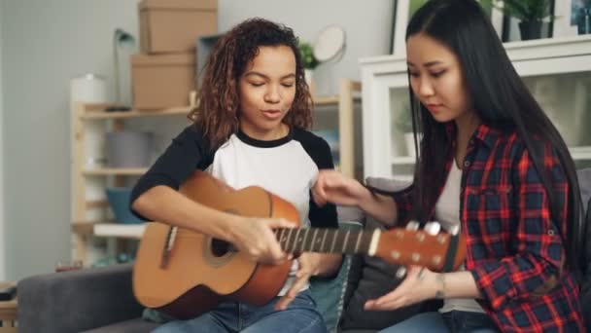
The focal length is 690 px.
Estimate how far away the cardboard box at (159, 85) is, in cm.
297.5
